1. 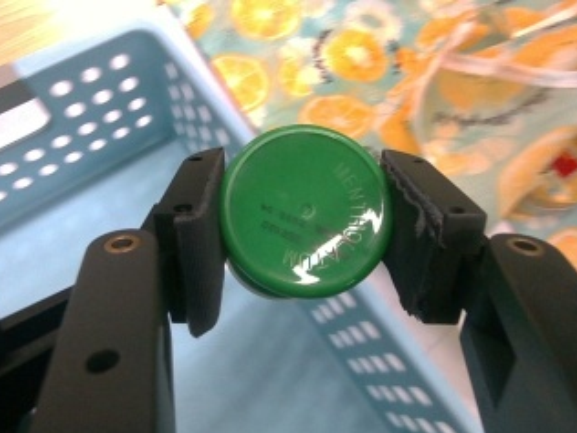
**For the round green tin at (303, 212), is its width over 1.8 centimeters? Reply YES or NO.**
YES

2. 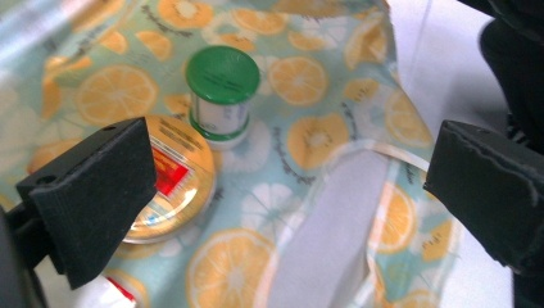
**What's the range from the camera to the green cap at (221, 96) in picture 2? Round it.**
~15 centimeters

